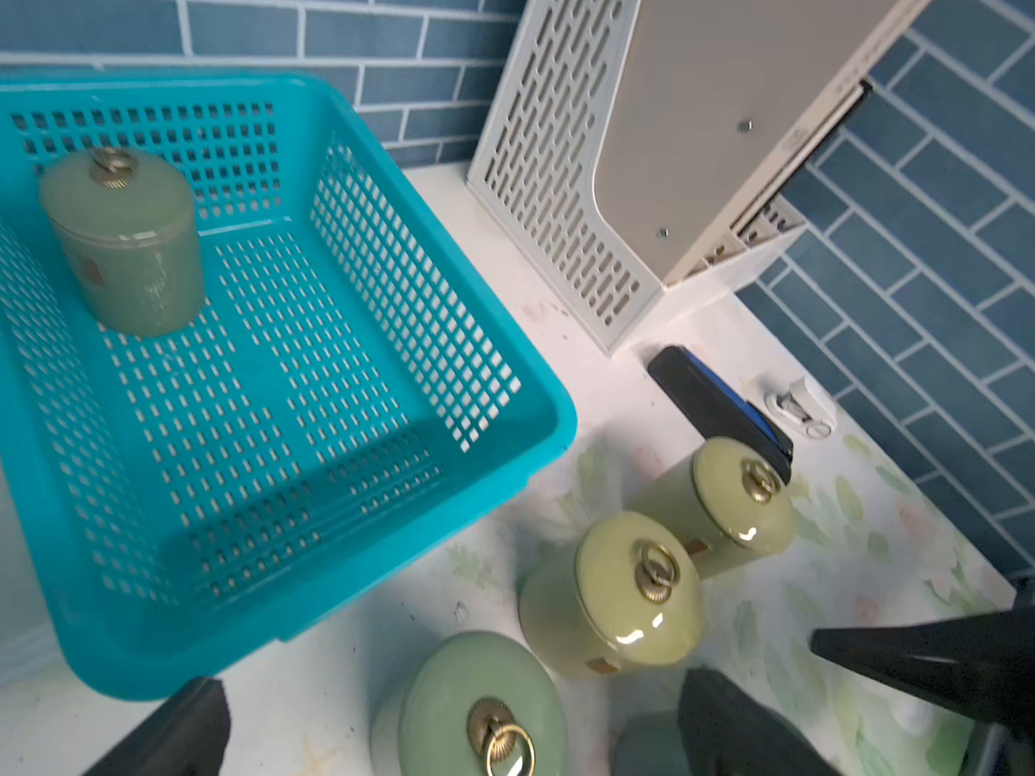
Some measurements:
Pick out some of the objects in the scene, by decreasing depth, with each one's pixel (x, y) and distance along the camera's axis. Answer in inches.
white plastic hook: [806, 406]; 20.2 in
green ceramic jar: [728, 508]; 12.4 in
green ceramic jar: [123, 221]; 11.2 in
green ceramic jar: [627, 596]; 10.2 in

